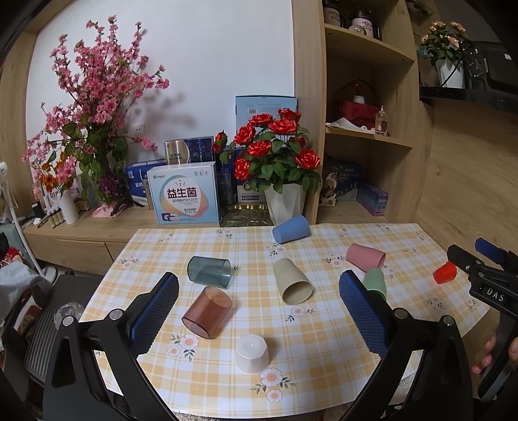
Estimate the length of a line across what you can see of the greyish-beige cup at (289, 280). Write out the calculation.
Real size: about 6.5 cm
Edge pixels: (277, 287), (304, 274)
Size in pixels = sqrt((304 - 277)^2 + (287 - 274)^2) = 30 px
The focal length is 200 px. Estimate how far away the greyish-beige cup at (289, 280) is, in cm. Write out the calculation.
Distance = focal length * real size / size in pixels = 200 * 6.5 / 30 = 43.3 cm
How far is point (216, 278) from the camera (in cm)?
43.2
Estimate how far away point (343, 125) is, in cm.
72.1
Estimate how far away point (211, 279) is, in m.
0.439
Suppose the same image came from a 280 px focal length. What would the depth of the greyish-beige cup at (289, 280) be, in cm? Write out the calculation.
Distance = focal length * real size / size in pixels = 280 * 6.5 / 30 = 60.7 cm
